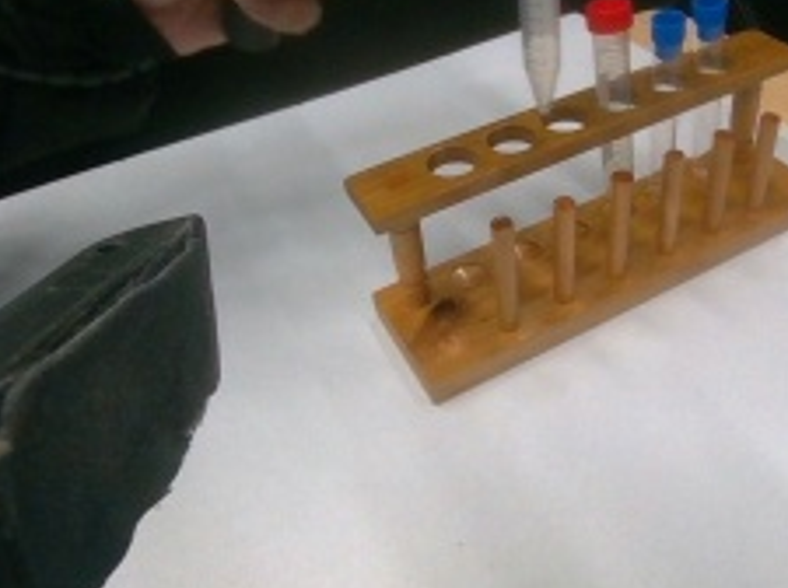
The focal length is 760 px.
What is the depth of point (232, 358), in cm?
36.3
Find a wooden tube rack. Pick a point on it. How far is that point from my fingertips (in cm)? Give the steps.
Where the fingertips would meet: pixel (566, 246), depth ≈ 11.2 cm
Wooden tube rack: pixel (474, 313), depth ≈ 35.5 cm
Forward = object depth - fingertip depth = 35.5 - 11.2 = 24.3 cm
Right of the fingertips ≈ -2.4 cm
Down from the fingertips ≈ 4.5 cm
Distance = √(forward² + right² + down²) = √(24.3² + (-2.4)² + 4.5²) = 24.8 cm
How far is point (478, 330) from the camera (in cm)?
34.6
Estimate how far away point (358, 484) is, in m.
0.304
